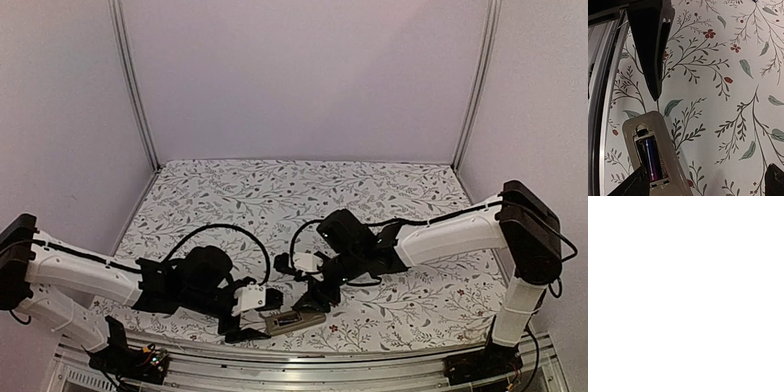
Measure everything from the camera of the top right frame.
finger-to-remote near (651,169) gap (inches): 3.2
